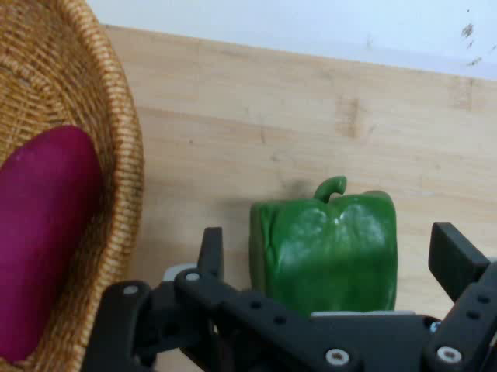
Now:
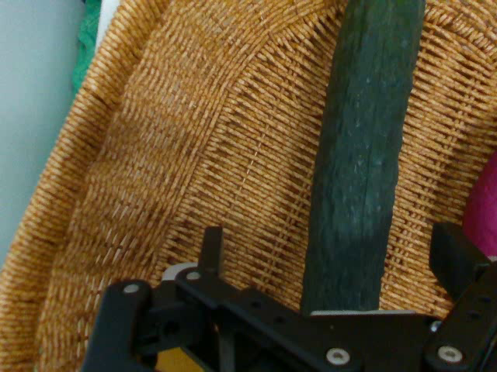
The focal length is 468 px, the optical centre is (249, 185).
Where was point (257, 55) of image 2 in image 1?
out of view
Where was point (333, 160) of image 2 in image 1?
out of view
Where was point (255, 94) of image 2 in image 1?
out of view
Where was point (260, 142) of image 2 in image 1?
out of view
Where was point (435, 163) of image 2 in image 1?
out of view
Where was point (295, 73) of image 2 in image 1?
out of view
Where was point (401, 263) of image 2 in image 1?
out of view
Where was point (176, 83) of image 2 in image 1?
out of view
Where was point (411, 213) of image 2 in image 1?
out of view
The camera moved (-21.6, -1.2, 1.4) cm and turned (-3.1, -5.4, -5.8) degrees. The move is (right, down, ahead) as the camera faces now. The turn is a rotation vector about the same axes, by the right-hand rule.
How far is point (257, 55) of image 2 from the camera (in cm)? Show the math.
Same point in image 1: out of view, so can't triangulate
Estimated depth: about 25.9 cm
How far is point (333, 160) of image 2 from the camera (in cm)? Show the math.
Same point in image 1: out of view, so can't triangulate
Estimated depth: about 21.7 cm
